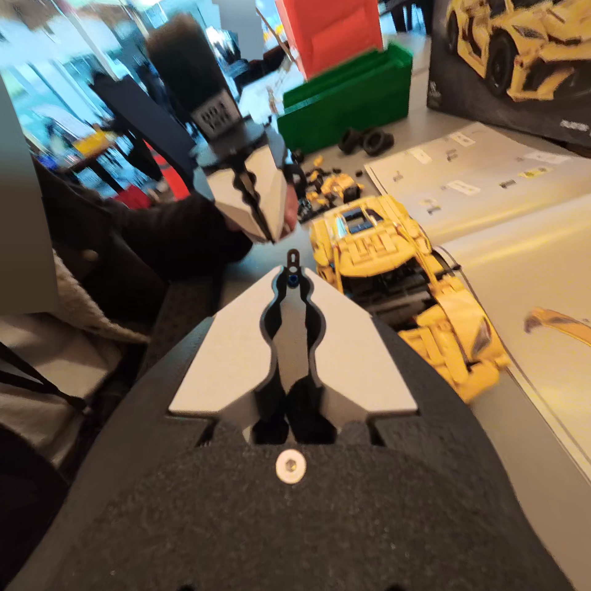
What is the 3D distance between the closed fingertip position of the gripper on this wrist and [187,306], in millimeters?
262

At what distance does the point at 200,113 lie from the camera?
0.23 meters

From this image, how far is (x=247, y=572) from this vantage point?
1.48 inches

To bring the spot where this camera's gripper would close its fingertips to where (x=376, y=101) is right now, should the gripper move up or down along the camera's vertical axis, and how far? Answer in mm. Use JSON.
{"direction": "up", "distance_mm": 386}

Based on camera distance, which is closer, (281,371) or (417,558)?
(417,558)

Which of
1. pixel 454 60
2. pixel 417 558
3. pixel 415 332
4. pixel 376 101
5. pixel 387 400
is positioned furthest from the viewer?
pixel 376 101

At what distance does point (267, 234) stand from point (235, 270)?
0.26 meters

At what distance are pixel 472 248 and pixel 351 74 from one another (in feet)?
2.12

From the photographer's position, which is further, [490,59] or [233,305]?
[490,59]

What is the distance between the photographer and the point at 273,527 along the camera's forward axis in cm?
4.2

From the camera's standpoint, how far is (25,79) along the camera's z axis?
401.1 cm

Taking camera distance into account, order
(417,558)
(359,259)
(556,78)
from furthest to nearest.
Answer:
(556,78), (359,259), (417,558)

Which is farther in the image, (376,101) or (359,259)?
(376,101)

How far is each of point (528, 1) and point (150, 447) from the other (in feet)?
1.82

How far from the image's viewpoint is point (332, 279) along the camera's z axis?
0.27 m

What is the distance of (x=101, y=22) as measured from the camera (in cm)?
440.3

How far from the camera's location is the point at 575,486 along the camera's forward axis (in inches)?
5.89

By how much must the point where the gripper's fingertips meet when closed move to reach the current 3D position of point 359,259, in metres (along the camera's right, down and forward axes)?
(0.062, -0.019, 0.082)

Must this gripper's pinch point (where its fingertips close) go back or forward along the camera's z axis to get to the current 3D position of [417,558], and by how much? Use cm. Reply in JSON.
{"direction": "back", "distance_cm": 11.3}

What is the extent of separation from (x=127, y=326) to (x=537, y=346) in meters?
0.49

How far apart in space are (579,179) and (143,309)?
0.58 m

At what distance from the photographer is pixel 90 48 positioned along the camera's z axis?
443.2 centimetres

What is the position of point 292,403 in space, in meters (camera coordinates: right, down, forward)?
(-0.003, 0.104, 0.238)

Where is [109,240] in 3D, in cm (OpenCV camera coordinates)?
(-26.8, -7.9, 35.7)

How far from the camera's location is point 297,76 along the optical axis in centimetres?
124.2

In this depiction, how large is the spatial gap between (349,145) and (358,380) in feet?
1.81

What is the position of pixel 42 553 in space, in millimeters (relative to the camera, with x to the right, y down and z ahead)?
(-43, 44, 42)
